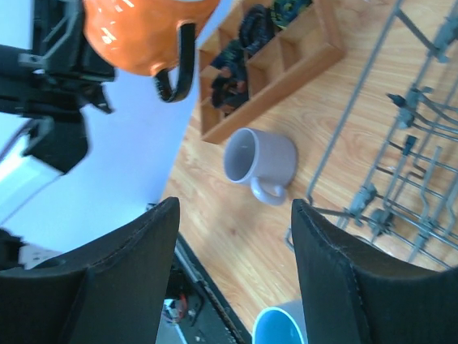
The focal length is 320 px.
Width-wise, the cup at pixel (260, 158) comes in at 124mm.
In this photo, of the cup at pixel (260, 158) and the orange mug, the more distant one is the cup.
